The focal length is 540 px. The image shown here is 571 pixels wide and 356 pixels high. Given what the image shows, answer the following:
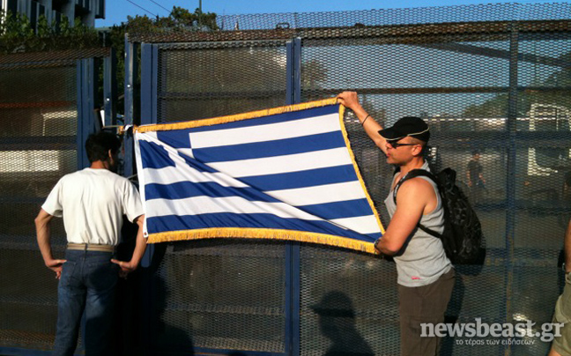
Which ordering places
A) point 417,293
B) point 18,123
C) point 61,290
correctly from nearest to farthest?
point 417,293 → point 61,290 → point 18,123

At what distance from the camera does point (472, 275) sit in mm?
3938

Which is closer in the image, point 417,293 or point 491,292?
point 417,293

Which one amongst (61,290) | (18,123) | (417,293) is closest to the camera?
(417,293)

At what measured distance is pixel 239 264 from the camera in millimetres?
4258

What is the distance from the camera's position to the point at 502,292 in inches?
154

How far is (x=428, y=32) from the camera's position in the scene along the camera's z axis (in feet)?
12.9

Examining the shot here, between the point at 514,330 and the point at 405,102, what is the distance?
183 cm

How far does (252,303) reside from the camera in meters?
4.24

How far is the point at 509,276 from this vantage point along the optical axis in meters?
3.89

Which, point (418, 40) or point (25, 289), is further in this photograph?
point (25, 289)

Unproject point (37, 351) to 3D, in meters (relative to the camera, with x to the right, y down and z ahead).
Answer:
(-2.10, 1.46, 4.57)

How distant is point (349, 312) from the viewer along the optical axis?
4.09m

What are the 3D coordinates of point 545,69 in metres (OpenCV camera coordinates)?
(1.83, -0.77, 3.82)

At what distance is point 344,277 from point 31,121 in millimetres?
2933

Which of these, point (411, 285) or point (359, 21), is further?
point (359, 21)

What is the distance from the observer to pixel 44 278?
4.63m

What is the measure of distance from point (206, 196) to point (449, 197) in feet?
5.84

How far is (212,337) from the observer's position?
14.2 ft

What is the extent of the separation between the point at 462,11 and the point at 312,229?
6.23 ft

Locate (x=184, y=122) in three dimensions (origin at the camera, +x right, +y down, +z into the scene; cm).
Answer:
(-79, -44, 423)

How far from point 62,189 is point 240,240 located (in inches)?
53.7

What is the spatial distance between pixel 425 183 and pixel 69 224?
2.49 m
